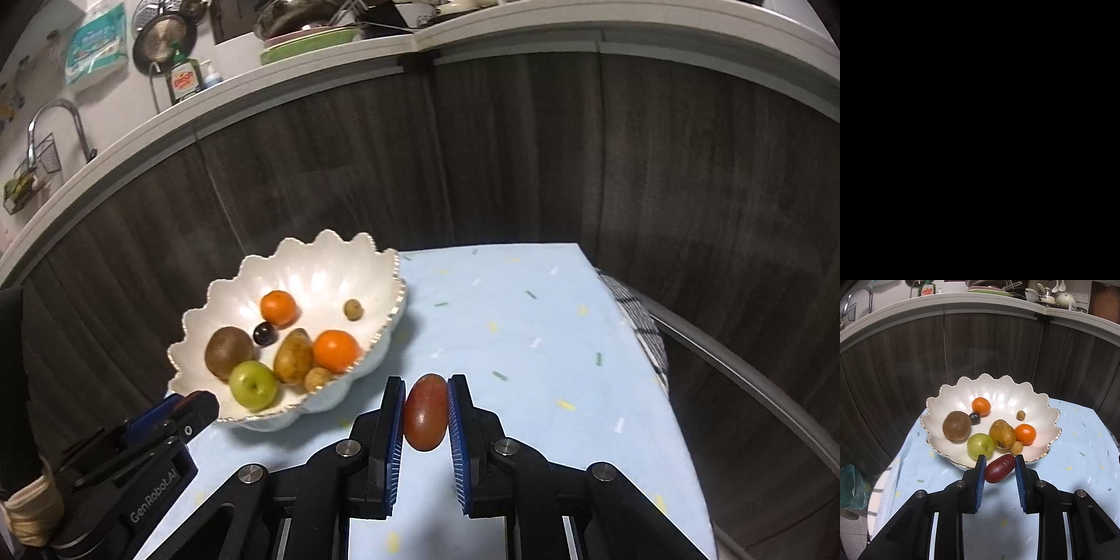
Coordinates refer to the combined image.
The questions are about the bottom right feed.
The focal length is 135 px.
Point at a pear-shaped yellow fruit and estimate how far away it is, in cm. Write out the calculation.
Location: (1002, 433)
Opposite edges: (995, 443), (1010, 425)
Apparent size = sqrt((1010 - 995)**2 + (443 - 425)**2) = 23 px
Actual size ~ 4.2 cm
Distance = focal length * actual size / apparent size = 135 * 4.2 / 23 = 24.7 cm
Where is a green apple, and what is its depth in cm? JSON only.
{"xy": [980, 446], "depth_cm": 21.4}
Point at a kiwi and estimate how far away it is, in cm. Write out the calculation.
Location: (956, 425)
Opposite edges: (952, 442), (962, 411)
Apparent size = sqrt((962 - 952)**2 + (442 - 411)**2) = 33 px
Actual size ~ 6.2 cm
Distance = focal length * actual size / apparent size = 135 * 6.2 / 33 = 25.4 cm
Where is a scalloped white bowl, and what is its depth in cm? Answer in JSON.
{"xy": [958, 398], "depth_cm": 33.3}
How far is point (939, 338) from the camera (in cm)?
33.6
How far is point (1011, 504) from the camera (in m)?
0.191
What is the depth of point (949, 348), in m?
0.380
